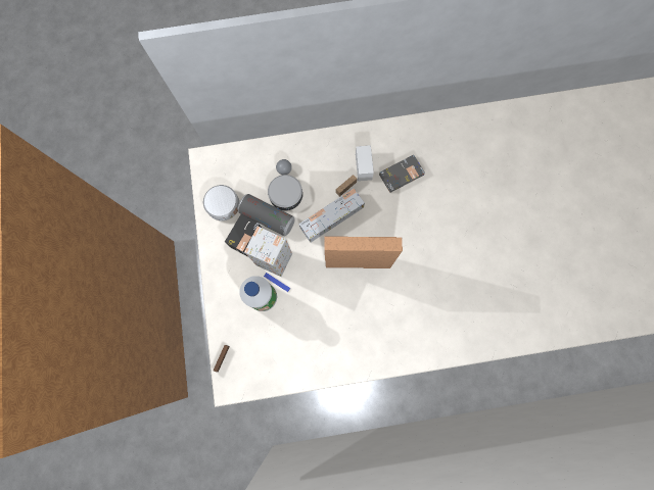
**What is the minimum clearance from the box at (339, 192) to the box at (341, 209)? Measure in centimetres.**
1.1 cm

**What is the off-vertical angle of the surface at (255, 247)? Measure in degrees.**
90°

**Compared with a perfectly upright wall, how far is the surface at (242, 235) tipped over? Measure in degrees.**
90°

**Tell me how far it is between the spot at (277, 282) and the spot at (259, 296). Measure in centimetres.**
14.2 cm

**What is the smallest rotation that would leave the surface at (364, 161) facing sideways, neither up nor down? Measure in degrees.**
89°

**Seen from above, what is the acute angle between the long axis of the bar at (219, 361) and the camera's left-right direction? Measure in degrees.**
67°

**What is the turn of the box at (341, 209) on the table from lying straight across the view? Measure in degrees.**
34°

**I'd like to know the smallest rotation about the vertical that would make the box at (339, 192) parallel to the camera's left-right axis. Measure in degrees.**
41°

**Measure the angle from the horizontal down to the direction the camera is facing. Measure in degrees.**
77°

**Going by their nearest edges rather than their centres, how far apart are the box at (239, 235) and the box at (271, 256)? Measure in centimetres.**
2.6 cm

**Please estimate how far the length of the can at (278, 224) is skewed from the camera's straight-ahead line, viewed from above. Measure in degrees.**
59°

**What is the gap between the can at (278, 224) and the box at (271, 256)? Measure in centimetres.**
2.7 cm

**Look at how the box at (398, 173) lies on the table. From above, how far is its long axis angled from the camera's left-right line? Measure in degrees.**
28°

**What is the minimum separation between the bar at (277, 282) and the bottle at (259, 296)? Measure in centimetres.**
0.8 cm

